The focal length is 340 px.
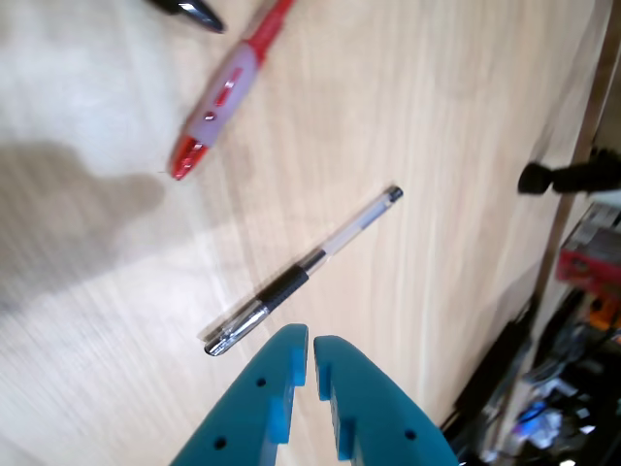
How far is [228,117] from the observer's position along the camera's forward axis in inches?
5.28

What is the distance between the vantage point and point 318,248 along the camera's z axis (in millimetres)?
207

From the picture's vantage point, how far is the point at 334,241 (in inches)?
8.36

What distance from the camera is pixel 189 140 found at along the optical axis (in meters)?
0.131

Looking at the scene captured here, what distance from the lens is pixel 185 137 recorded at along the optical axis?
131 millimetres

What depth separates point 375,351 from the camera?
0.306m

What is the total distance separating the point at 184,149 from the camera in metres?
0.131

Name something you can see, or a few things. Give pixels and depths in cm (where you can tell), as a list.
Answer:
- red pen (226, 89): 13.1 cm
- clear pen (302, 274)

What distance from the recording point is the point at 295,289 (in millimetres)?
198
